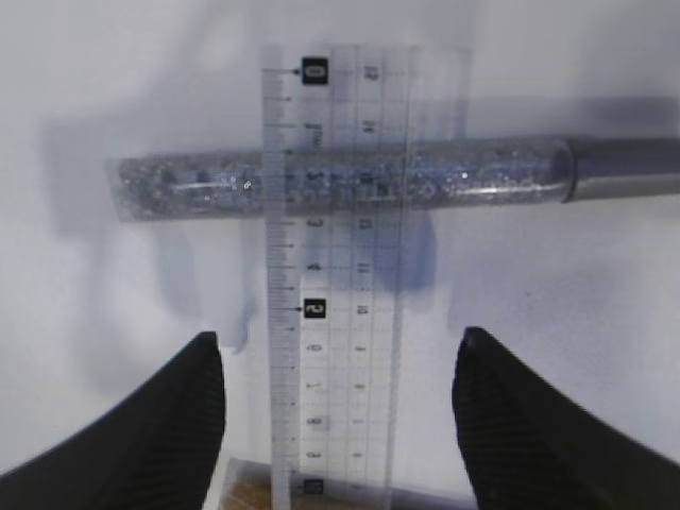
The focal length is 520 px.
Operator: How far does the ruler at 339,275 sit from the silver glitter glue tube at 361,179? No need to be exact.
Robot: 0.02 meters
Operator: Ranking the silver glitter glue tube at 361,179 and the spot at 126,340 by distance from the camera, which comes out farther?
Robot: The spot at 126,340
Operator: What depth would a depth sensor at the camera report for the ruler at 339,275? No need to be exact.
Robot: 0.12 meters
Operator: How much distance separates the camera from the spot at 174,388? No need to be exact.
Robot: 0.09 meters
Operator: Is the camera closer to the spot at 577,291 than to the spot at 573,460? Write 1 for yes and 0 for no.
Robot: 0
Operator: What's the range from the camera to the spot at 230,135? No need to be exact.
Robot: 0.12 meters
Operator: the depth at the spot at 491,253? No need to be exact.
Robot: 0.13 meters
